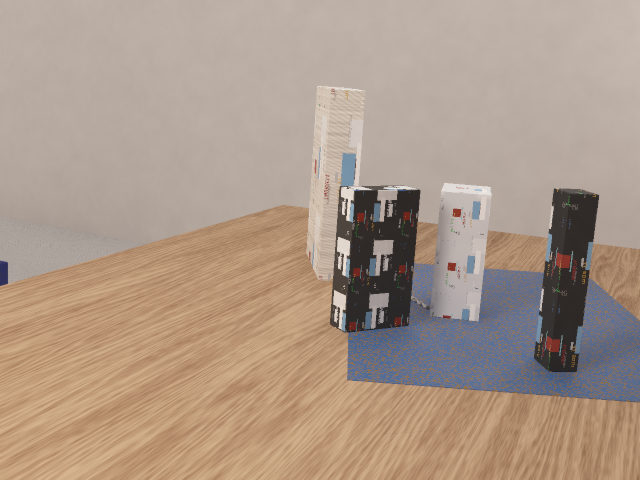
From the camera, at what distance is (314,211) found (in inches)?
55.34

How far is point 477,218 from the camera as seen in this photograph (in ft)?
3.666

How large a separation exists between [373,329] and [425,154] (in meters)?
3.597

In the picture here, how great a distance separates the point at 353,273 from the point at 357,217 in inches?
2.73

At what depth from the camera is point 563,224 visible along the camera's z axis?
93.3cm

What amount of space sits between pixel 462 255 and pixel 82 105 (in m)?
4.961

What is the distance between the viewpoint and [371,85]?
468.2cm

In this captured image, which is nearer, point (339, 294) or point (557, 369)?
point (557, 369)

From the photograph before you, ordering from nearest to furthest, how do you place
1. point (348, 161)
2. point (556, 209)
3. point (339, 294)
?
1. point (556, 209)
2. point (339, 294)
3. point (348, 161)

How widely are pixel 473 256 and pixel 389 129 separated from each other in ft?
11.808

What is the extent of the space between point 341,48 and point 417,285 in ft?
11.796

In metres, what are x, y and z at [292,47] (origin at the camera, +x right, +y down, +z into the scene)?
(-0.157, -1.099, 4.878)

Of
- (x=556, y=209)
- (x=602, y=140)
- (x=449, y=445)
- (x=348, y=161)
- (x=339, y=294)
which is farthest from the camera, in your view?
(x=602, y=140)

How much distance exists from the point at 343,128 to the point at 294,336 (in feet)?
1.238

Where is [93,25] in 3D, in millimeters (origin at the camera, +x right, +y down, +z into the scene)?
(-1468, -1390, 5538)

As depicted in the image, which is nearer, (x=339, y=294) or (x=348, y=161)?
(x=339, y=294)

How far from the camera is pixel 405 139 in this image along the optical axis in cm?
463.1

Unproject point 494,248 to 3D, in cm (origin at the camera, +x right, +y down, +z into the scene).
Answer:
(34.2, 1.7, 167.5)

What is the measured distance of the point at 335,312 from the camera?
1.069 metres

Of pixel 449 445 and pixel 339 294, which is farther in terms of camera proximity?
pixel 339 294

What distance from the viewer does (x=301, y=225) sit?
178.8 cm

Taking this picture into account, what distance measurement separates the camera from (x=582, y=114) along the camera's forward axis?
4179 millimetres

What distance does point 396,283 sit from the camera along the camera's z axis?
1077mm
